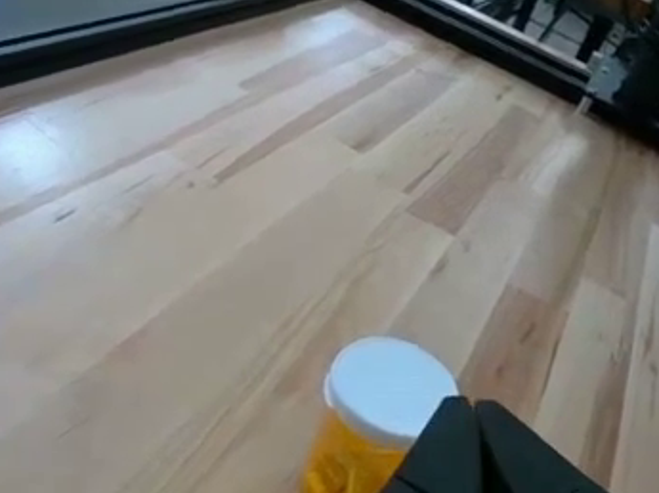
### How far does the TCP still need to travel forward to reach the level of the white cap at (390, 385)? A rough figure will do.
4 inches.

